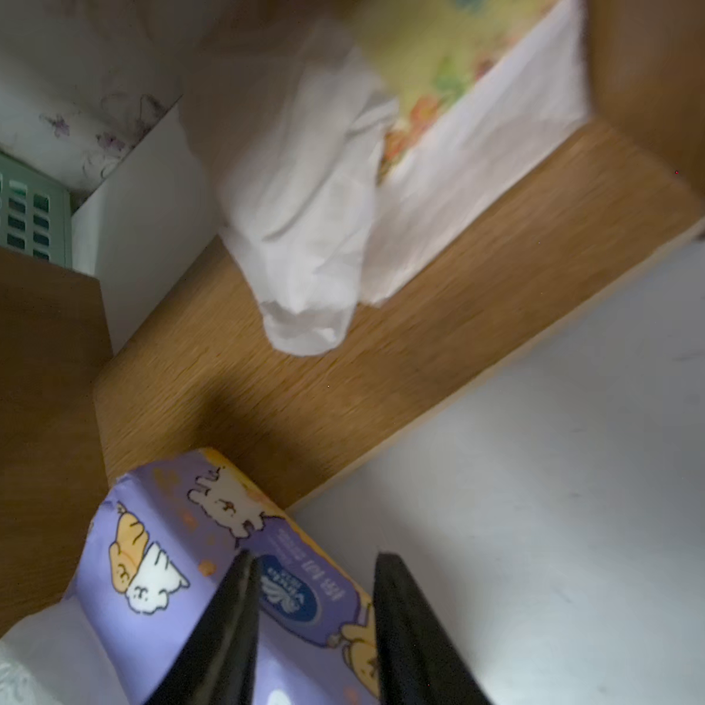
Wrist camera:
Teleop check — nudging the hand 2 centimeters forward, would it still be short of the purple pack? yes
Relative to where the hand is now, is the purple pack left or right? left
